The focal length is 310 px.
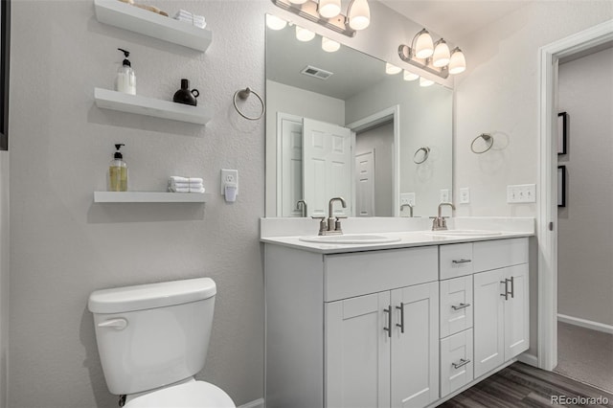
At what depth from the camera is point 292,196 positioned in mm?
1666

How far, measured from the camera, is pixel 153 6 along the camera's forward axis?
4.27 feet

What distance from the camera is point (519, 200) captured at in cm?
208

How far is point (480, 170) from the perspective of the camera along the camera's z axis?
232 cm

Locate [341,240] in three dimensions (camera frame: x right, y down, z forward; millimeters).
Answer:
(157, 165, 1403)

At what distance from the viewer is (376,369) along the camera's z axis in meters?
1.26

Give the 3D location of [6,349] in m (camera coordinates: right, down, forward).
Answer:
(-0.99, 0.48, 1.03)

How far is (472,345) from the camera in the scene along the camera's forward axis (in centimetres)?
162

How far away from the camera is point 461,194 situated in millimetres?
2430

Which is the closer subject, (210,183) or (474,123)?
(210,183)

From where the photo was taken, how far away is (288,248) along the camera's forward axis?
1352 millimetres

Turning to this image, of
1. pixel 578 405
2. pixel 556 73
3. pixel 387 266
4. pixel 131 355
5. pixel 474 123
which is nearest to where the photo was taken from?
pixel 131 355

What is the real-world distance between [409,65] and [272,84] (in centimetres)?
116

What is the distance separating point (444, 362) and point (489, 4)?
2.25 m

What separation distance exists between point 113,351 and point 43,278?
0.37m

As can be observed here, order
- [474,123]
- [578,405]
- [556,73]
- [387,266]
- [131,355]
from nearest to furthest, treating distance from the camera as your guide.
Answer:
[131,355] < [387,266] < [578,405] < [556,73] < [474,123]

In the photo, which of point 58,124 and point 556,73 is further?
point 556,73

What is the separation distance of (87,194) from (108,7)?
2.26 feet

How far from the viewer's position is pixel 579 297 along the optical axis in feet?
8.71

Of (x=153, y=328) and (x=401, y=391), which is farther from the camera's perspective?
(x=401, y=391)

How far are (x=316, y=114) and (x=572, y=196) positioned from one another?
249 cm

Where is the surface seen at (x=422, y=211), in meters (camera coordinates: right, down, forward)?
(0.86, 0.05, 2.32)

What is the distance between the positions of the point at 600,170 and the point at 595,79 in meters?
0.77
